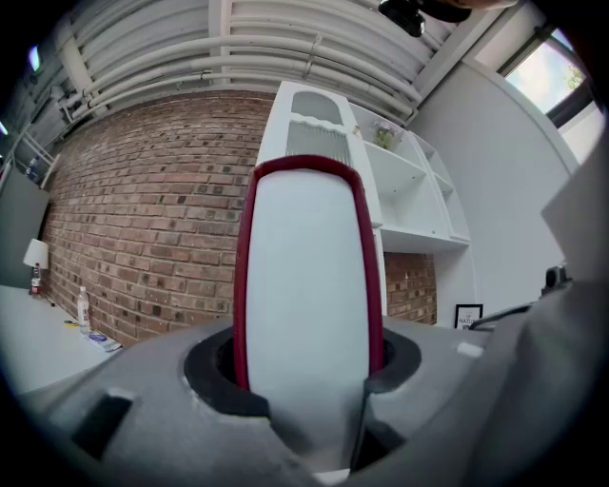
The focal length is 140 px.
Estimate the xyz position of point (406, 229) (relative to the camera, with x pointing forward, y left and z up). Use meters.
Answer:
(0.359, -0.291, 0.031)

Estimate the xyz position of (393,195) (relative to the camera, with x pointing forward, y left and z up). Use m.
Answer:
(0.692, -0.483, 0.246)

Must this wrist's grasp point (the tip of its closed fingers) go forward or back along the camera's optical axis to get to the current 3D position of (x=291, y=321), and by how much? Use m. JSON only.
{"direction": "back", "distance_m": 0.057}

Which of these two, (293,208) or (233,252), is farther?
(233,252)

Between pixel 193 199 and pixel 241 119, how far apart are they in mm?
621

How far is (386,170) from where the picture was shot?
0.536 meters

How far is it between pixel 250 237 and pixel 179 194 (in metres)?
0.731

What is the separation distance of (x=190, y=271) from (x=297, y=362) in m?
0.595

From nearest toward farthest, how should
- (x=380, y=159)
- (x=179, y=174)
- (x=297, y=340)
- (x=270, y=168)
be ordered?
(x=297, y=340) → (x=270, y=168) → (x=380, y=159) → (x=179, y=174)

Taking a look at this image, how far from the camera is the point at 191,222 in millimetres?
502

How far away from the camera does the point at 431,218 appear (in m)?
0.499

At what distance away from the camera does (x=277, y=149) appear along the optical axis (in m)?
0.299

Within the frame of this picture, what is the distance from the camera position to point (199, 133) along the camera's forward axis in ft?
1.995

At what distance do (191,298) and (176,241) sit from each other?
0.237 meters

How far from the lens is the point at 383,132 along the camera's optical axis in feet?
1.812

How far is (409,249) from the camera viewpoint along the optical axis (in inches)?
22.82

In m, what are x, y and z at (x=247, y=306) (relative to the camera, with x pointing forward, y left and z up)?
(0.055, 0.024, -0.028)

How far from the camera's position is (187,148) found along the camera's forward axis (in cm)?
57.0

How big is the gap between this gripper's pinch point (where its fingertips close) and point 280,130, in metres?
0.405

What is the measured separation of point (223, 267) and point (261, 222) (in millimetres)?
523

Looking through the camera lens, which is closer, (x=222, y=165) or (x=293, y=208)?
(x=293, y=208)

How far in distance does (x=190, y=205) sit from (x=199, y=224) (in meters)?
0.102

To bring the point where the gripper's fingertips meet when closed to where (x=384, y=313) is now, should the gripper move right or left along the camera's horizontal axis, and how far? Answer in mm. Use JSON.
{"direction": "right", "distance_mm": 166}

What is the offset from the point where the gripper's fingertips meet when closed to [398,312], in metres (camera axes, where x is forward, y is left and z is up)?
(0.506, -0.472, -0.317)

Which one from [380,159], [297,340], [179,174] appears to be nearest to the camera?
[297,340]

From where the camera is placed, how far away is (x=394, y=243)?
48.4 cm

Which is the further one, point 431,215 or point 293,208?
point 431,215
